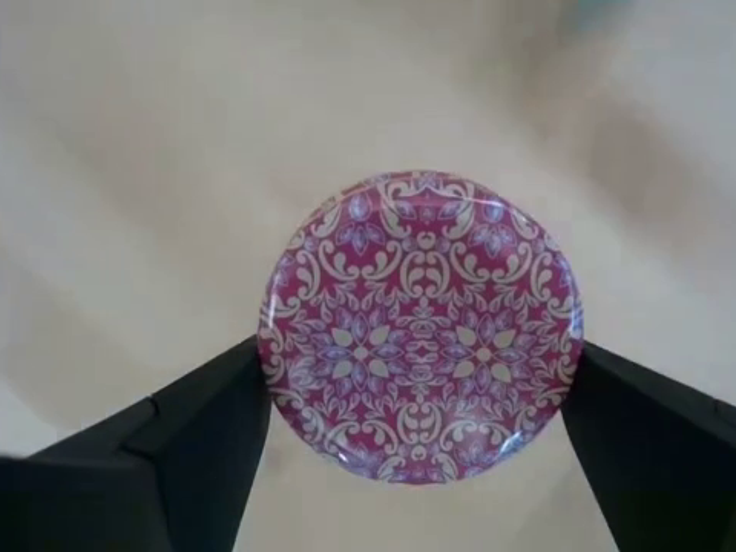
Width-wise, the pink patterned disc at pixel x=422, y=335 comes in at 2.3 inches.
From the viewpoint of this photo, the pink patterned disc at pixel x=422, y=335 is 3.5 inches away.
